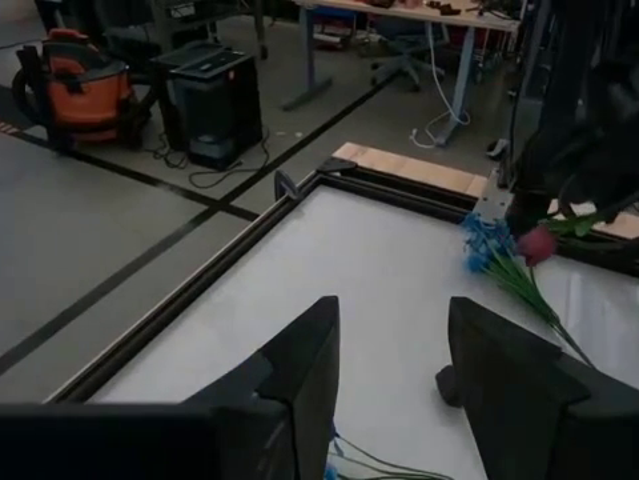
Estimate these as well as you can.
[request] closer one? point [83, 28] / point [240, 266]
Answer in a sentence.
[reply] I'd say point [240, 266].
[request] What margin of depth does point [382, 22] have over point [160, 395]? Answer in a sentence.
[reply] The gap is 113.7 inches.
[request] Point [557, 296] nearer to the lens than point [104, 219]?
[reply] yep
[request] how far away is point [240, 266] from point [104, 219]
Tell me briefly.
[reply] 71.9 inches
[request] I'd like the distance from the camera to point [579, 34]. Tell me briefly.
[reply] Roughly 20.7 inches from the viewpoint.
